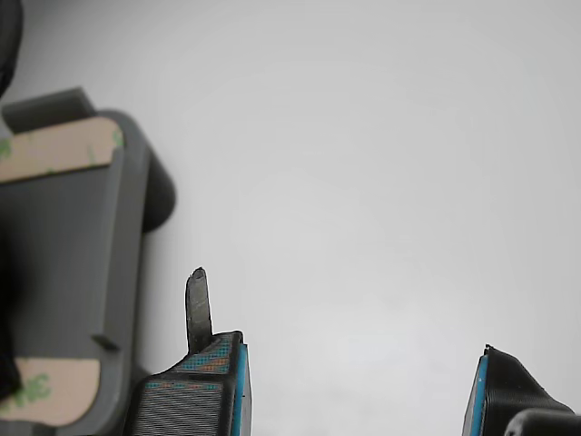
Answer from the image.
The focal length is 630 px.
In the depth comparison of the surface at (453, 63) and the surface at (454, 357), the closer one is the surface at (454, 357).
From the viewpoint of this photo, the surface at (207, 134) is 13 inches away.
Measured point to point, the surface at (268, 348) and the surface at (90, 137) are 5 inches apart.
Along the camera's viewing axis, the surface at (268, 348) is 11 inches out.
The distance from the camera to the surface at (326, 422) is 10 inches.
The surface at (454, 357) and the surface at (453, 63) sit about 6 inches from each other.
